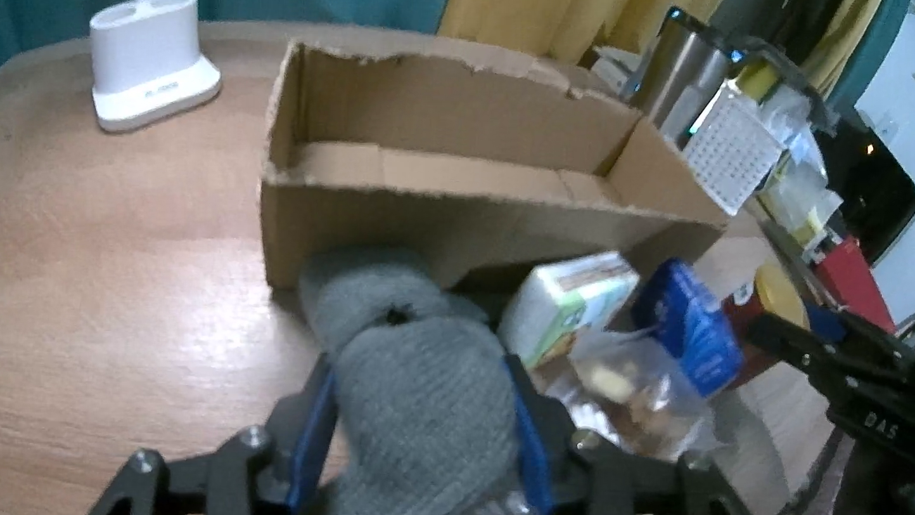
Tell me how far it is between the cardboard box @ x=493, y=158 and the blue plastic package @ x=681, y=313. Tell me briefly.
approx 16.0 cm
